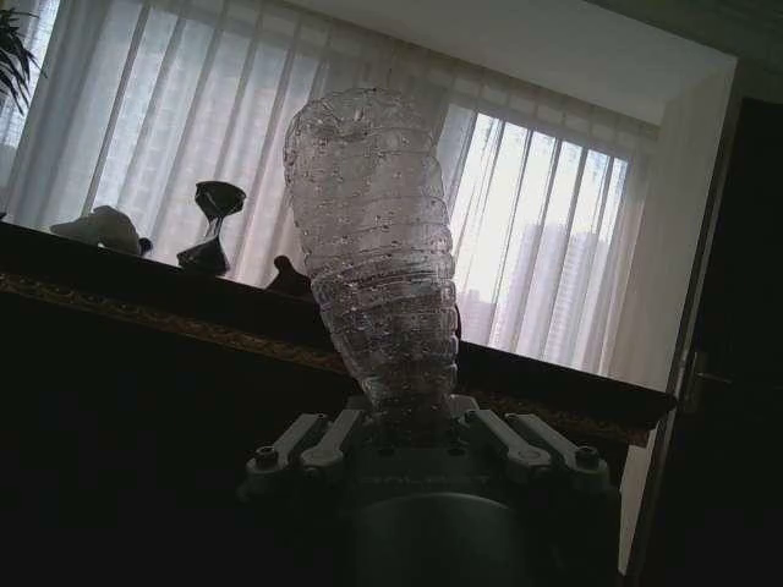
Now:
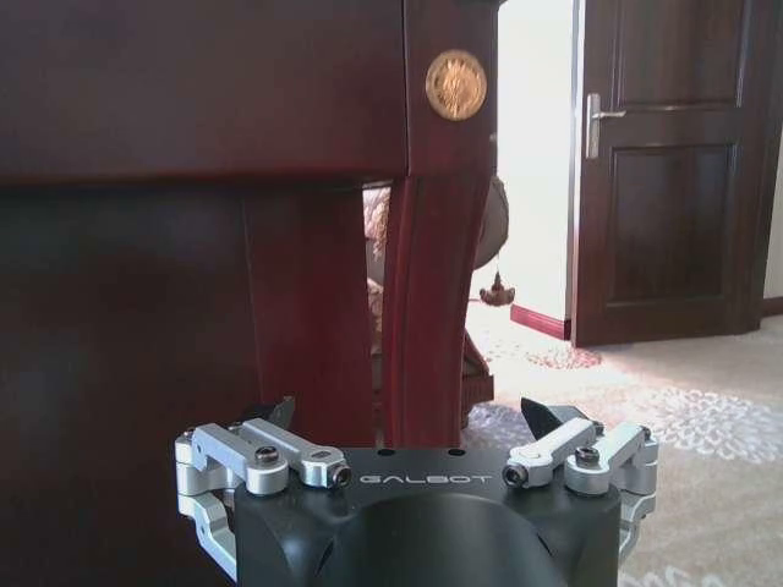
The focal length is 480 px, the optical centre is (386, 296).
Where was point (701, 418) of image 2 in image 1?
out of view
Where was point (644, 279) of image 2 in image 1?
[730, 564]
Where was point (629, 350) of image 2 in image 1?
out of view
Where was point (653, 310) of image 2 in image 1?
out of view
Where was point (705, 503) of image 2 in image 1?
out of view
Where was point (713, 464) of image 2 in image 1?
out of view
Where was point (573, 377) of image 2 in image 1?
out of view
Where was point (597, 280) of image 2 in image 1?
[672, 546]
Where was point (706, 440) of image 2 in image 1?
out of view
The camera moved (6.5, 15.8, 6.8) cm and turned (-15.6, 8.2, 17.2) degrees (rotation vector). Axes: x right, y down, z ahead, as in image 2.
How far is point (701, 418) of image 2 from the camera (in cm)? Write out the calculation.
Match in image 1: out of view, so can't triangulate
Estimated depth ≈ 131.5 cm
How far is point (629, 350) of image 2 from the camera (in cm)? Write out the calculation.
Match in image 1: out of view, so can't triangulate
Estimated depth ≈ 190.1 cm
